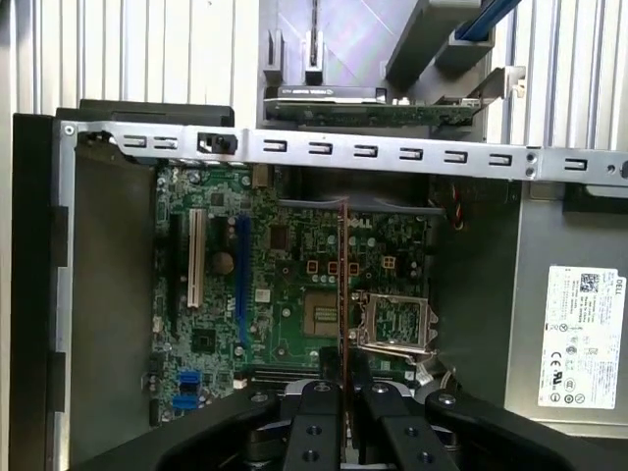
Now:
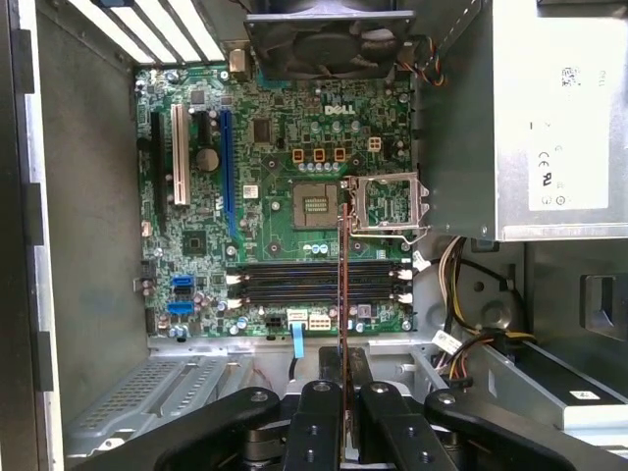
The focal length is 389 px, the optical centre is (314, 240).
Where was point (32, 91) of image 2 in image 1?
[65, 263]
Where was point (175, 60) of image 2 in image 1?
[198, 163]
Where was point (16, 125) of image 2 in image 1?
[46, 297]
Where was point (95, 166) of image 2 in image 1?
[114, 280]
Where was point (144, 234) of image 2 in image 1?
[155, 329]
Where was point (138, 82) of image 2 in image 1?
[160, 180]
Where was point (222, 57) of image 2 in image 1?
[245, 165]
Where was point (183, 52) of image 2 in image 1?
[207, 160]
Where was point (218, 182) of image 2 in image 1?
[231, 284]
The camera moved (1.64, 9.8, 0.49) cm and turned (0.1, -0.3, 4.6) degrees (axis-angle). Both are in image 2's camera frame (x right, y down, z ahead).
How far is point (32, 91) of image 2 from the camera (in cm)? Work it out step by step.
In image 1: (65, 263)
Lens distortion: small
Corrected for the turn = (65, 263) rotated by (-0.1, 0.3, -4.6) degrees = (70, 283)
Shift in y = 283 − 91 = 192 px
Pixels from centre = 283 − 240 = 43 px
Depth = (focal length × move down − pixels from centre × move ahead) / shift = (389 × 9.8 − 43 × 0.49) / 192 = (3812.2 − 21.07) / 192 = 3791.13 / 192 = 19.7 cm
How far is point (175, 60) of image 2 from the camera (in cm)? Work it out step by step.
In image 1: (198, 163)
Lens distortion: small
Corrected for the turn = (198, 163) rotated by (-0.1, 0.3, -4.6) degrees = (194, 173)
Shift in y = 173 − 60 = 113 px
Pixels from centre = 173 − 240 = -67 px
Depth = (focal length × move down − pixels from centre × move ahead) / shift = (389 × 9.8 − (-67) × 0.49) / 113 = (3812.2 − (-32.83)) / 113 = 3845.03 / 113 = 34.0 cm
